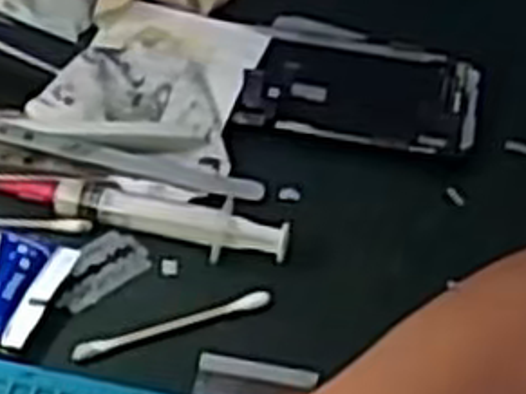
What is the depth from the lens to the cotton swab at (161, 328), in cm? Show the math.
Opposite edges: (69, 356), (272, 295)
Real size parallel to the image plane ≈ 7.2 cm
Size in pixels = √((272 − 69)² + (356 − 295)²) = 212 px
Focal length ≈ 1310 px
Distance = focal length × real size ÷ size in pixels = 1310 × 7.2 ÷ 212 = 44.5 cm
